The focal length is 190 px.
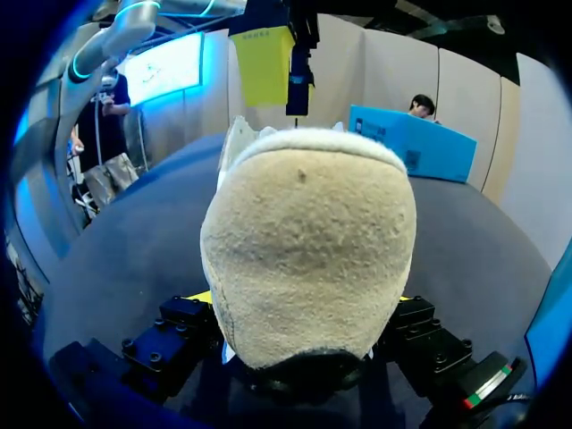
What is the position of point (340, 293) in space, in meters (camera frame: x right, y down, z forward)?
(0.012, 0.021, 0.049)

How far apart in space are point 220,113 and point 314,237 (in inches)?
81.68

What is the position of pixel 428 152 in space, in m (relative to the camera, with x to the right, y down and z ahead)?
(0.308, -0.159, 0.346)

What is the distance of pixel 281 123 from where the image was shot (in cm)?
160.8

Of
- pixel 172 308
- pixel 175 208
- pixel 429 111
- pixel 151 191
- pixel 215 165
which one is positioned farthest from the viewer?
pixel 429 111

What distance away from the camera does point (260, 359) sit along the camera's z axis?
0.052 m

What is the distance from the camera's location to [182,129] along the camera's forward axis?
1.559 m

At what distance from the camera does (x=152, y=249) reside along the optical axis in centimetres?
16.6

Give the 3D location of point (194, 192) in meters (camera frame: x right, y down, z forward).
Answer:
(-0.173, -0.046, 0.279)

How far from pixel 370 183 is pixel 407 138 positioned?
394 millimetres

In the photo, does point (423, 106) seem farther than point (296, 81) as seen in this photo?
Yes

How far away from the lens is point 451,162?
1.183ft

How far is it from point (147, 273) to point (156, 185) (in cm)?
25.9

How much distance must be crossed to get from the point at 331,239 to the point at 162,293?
0.530ft

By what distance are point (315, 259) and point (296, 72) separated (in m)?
0.173

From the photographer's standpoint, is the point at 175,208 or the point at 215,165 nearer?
the point at 175,208

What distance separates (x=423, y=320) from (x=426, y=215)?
23.3 centimetres

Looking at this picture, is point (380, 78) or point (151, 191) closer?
point (151, 191)

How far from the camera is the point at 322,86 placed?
136.6 centimetres

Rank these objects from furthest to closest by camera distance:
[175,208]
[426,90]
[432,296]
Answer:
[426,90]
[175,208]
[432,296]

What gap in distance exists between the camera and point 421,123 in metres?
0.306

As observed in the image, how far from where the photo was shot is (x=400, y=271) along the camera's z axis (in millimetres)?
53

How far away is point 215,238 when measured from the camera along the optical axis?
0.052 metres
